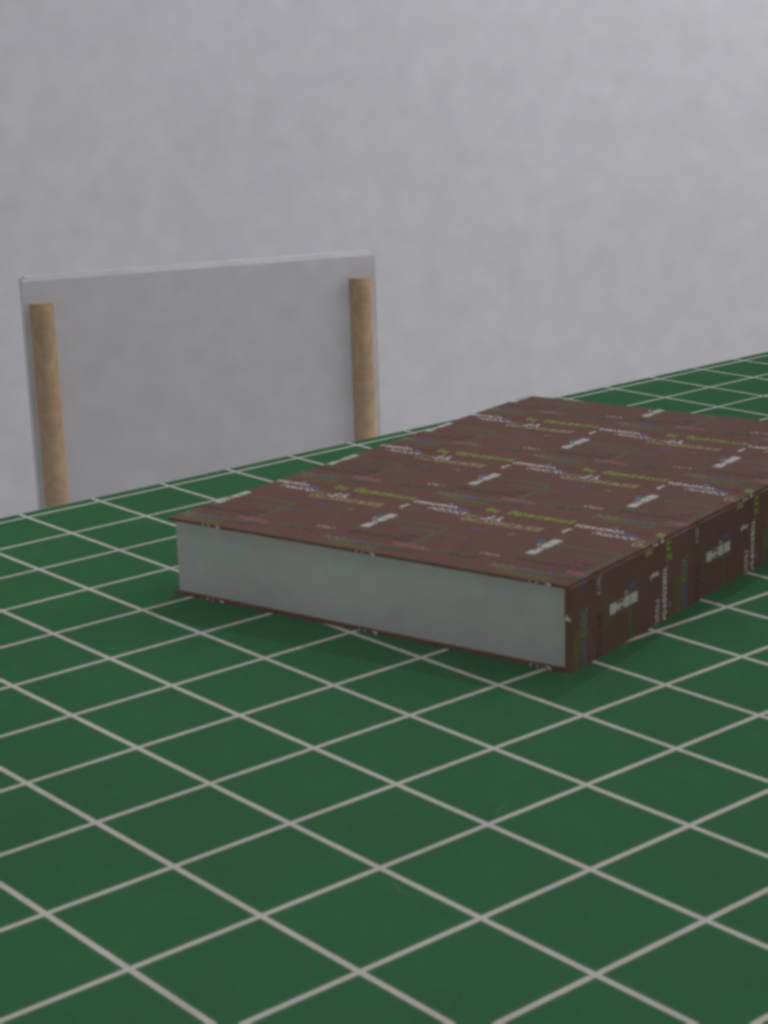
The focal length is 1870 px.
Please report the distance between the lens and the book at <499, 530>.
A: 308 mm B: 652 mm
B
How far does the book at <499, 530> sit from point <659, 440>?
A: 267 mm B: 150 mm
B
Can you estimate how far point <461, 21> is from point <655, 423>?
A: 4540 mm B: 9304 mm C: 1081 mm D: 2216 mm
D
